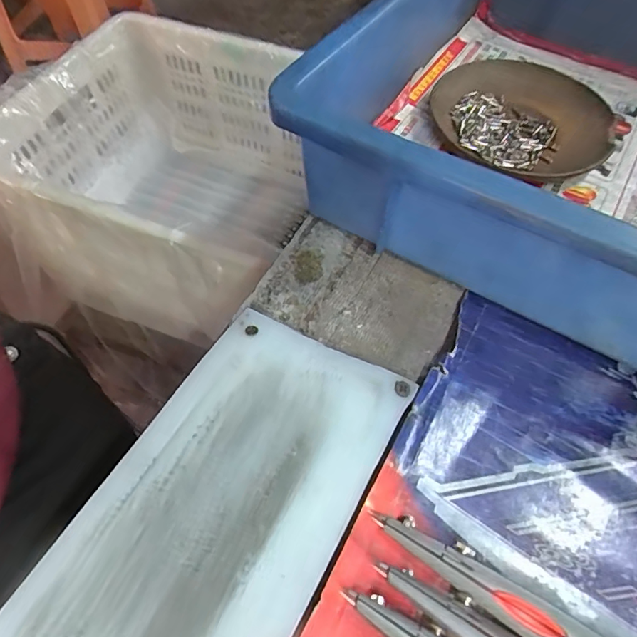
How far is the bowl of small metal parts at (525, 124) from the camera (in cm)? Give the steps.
Edge pixels: (431, 90), (613, 151)
Physical size ≈ 13.0 cm
Apparent size = √((613 - 431)² + (151 - 90)²) = 192 px
Focal length ≈ 480 px
Distance = focal length × physical size / apparent size = 480 × 13.0 / 192 = 32.5 cm
